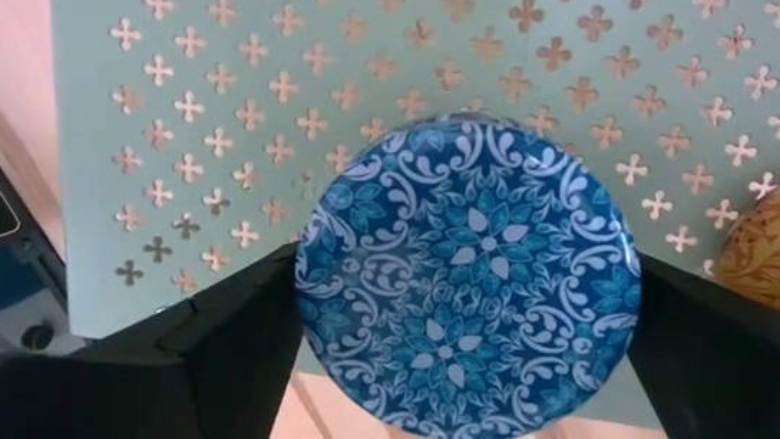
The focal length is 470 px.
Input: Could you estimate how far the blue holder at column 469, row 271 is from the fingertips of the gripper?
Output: 0.017 m
